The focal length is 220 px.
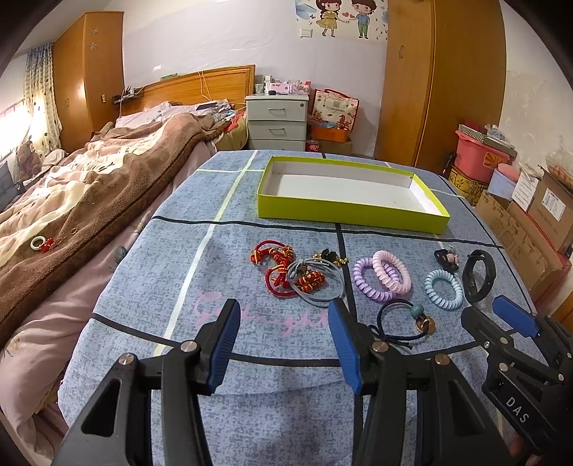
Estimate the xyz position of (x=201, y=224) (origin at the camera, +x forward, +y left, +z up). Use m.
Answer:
(0.269, 0.105, 0.029)

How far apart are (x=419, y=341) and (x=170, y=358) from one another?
19.2cm

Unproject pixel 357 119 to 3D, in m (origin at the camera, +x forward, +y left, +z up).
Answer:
(1.560, -0.628, 1.074)

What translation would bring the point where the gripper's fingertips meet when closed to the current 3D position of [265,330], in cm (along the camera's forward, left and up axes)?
(4.0, 1.4, -3.3)

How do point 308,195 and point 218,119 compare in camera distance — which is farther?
point 218,119

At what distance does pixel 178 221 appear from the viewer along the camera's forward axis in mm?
274

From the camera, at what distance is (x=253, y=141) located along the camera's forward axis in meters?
1.359

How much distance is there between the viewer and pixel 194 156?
0.720 metres

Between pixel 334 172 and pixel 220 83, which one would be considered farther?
pixel 220 83

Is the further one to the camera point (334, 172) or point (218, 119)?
point (218, 119)

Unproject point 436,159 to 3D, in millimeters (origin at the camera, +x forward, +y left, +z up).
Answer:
(928, -846, 481)

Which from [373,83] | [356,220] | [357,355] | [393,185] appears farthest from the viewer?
[373,83]

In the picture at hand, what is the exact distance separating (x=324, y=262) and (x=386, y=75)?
183.8 cm

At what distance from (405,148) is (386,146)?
0.361 meters

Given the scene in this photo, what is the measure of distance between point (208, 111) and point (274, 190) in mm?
1357

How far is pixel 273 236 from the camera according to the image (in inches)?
10.12

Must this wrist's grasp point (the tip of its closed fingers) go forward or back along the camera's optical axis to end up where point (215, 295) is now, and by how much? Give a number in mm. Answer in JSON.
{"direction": "forward", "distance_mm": 63}

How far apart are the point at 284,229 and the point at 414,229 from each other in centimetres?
18.2

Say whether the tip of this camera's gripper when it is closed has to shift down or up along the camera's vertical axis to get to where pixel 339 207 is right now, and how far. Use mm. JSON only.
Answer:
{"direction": "up", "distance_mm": 83}

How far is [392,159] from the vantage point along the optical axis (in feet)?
4.266

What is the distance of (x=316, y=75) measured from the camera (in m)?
1.356

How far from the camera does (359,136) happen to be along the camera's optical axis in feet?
5.440

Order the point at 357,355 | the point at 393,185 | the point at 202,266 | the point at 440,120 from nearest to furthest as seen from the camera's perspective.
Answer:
the point at 357,355
the point at 202,266
the point at 393,185
the point at 440,120

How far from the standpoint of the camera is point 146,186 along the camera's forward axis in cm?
52.6

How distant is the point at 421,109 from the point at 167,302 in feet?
4.219

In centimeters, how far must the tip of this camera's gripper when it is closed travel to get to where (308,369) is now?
5.9

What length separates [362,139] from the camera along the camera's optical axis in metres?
1.676
